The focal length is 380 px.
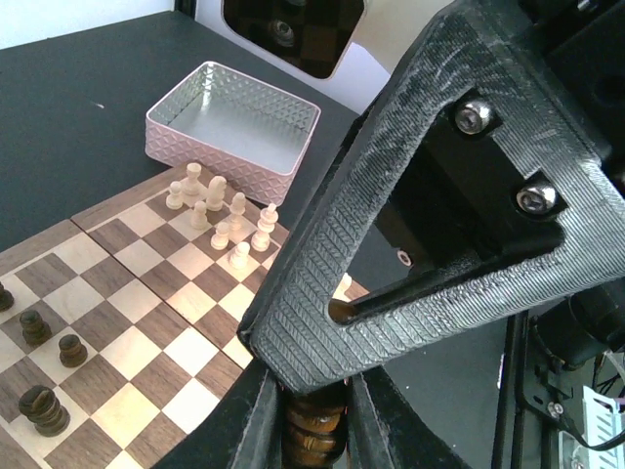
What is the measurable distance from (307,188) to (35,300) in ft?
1.01

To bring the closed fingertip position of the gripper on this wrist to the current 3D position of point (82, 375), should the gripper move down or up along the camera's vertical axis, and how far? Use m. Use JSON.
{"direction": "down", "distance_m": 0.060}

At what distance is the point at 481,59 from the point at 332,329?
0.06 meters

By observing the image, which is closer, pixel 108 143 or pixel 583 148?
pixel 583 148

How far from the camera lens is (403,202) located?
0.11 metres

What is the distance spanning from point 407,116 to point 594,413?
48.0cm

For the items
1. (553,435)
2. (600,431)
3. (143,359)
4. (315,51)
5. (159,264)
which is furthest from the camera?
(600,431)

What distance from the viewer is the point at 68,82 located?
18.89 inches

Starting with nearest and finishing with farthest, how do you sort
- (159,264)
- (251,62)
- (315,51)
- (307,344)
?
(307,344), (315,51), (159,264), (251,62)

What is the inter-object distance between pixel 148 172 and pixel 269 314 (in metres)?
0.40

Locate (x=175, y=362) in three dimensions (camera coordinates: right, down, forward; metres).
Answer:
(-0.102, 0.092, 0.280)

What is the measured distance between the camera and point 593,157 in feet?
0.25

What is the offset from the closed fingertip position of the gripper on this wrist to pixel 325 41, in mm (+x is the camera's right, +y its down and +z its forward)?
(3, -97, 28)

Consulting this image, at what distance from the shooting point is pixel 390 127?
0.07 meters

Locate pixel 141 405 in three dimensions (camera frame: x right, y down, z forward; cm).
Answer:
(-11.7, 11.4, 25.6)

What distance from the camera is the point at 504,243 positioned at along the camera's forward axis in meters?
0.09

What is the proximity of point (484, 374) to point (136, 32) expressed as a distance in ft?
2.28

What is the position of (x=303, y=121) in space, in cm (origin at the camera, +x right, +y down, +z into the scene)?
(-1.6, -16.6, 55.1)

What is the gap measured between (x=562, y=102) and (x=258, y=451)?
0.09 meters

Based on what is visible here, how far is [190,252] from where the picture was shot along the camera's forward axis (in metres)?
0.34

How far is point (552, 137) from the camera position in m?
0.07

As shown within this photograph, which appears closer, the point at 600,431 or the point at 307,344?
the point at 307,344

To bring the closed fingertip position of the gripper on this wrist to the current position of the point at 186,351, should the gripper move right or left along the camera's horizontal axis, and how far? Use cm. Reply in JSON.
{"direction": "left", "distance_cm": 9.7}

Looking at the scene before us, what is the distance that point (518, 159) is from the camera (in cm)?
7.7

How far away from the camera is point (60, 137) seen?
416 millimetres

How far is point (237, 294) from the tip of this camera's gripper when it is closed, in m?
0.25

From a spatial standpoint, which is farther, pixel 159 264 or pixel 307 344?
pixel 159 264
